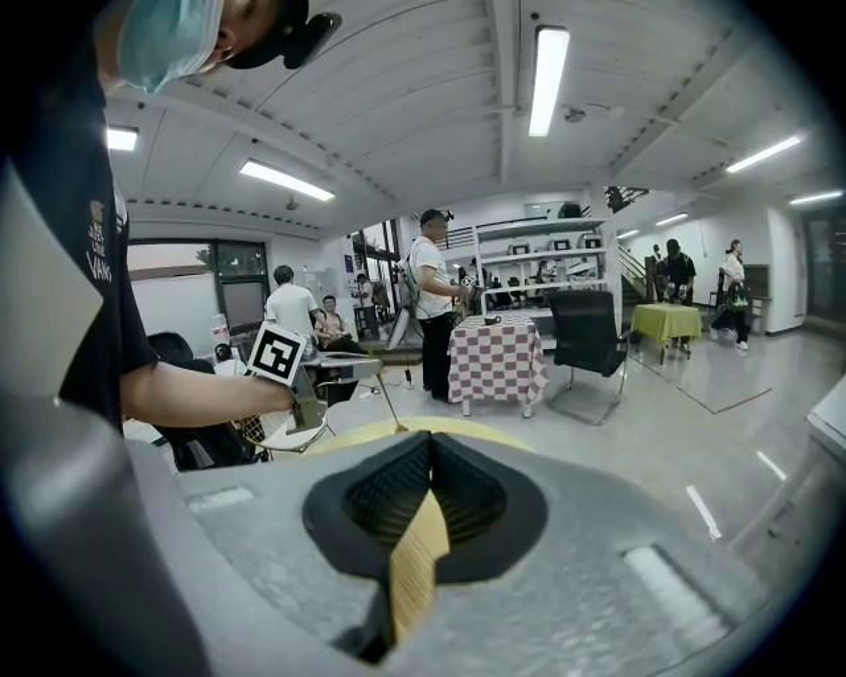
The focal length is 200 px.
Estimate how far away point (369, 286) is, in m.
4.981
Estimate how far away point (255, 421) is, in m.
0.980
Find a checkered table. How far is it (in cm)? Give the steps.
Location: (496, 357)
Edges: (450, 366), (545, 366)
Apparent size = 545 − 450 = 95 px
Real size ≈ 71.3 cm
Distance from the camera = focal length × real size / apparent size = 200 × 71.3 / 95 = 150.1 cm
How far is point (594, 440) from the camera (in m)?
1.054
